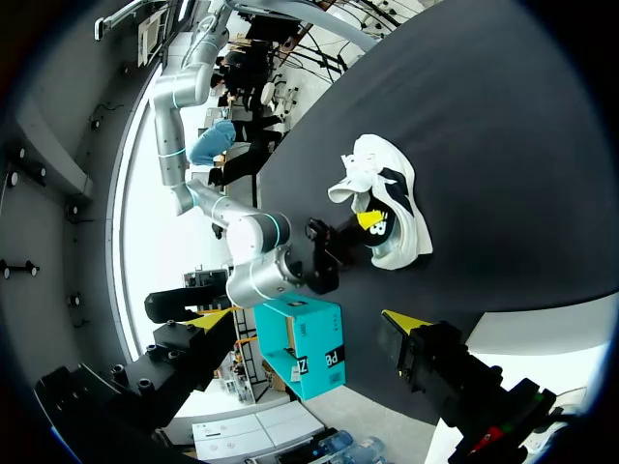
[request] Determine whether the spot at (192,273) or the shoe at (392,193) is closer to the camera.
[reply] shoe at (392,193)
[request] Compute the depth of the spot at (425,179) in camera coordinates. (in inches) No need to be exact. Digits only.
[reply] 13
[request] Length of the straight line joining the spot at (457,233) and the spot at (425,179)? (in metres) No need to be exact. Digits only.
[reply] 0.12
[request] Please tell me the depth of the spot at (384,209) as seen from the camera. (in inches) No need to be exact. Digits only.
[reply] 12
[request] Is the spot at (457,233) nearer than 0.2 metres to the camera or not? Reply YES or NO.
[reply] NO
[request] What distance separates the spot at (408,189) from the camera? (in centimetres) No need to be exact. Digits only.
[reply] 34
